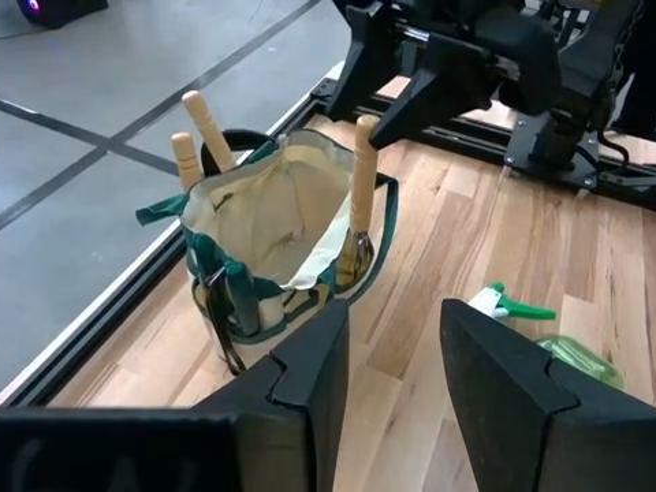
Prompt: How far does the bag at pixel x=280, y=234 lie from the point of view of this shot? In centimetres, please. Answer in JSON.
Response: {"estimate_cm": 50.2}

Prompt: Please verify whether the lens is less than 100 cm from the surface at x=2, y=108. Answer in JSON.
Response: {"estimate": false}

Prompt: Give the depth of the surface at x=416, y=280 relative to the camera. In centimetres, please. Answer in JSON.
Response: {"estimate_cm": 49.4}

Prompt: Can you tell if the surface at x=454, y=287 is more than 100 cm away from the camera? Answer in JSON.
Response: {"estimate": false}

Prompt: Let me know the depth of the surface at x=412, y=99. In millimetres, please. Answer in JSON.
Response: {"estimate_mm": 273}

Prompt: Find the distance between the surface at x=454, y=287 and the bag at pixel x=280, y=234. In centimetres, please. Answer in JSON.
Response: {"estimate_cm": 20.4}

